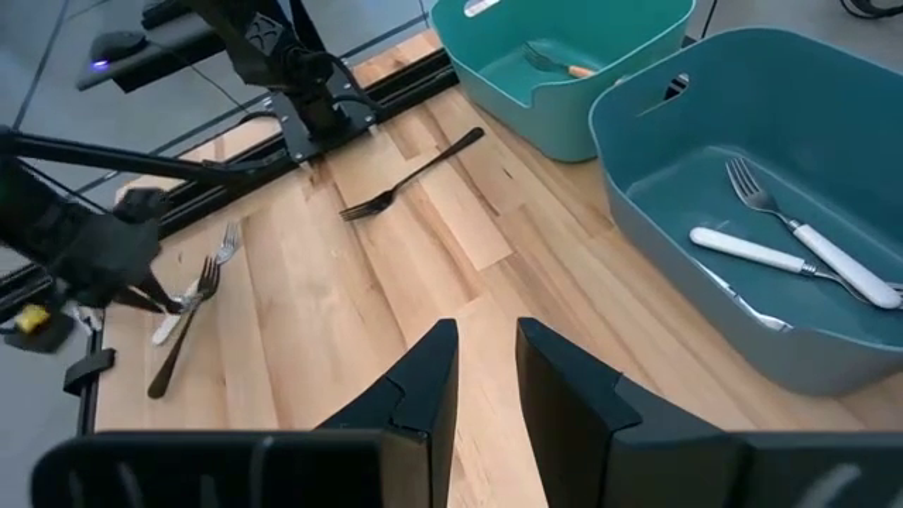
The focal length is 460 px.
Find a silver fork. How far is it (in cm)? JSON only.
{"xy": [872, 288], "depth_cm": 34.0}
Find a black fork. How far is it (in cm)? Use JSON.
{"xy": [208, 282], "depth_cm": 54.3}
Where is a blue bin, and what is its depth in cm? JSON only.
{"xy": [610, 35], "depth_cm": 55.1}
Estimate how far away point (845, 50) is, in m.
0.336
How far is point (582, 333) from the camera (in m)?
0.391
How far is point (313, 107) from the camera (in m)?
0.605
